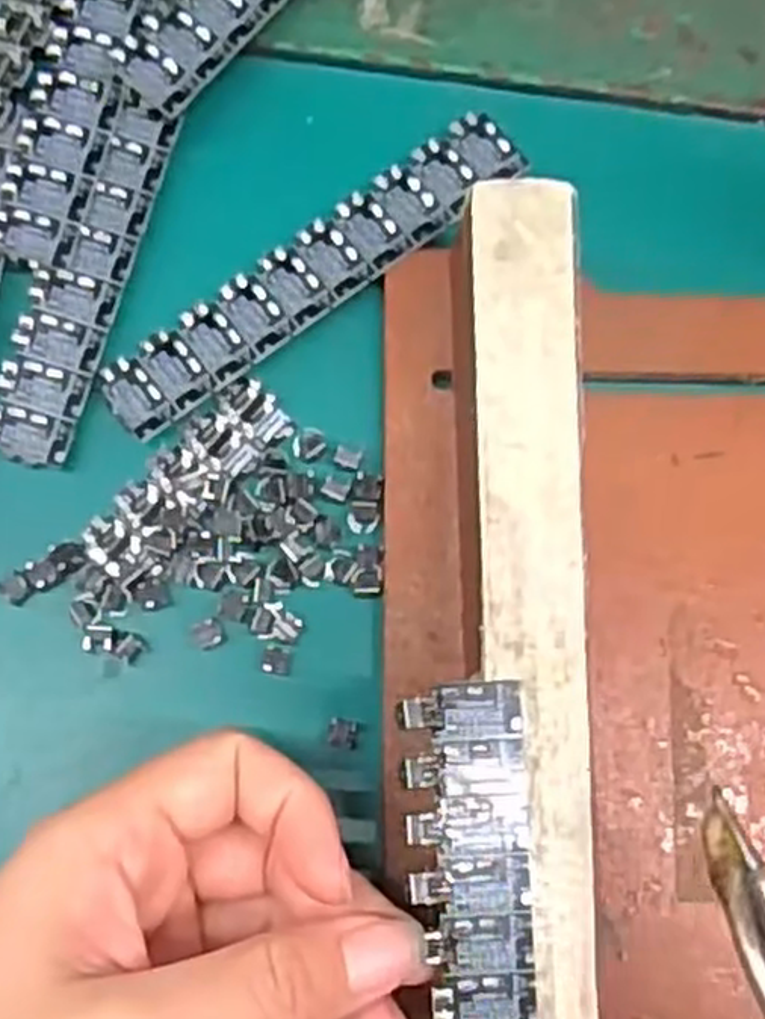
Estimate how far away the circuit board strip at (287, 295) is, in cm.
24.5
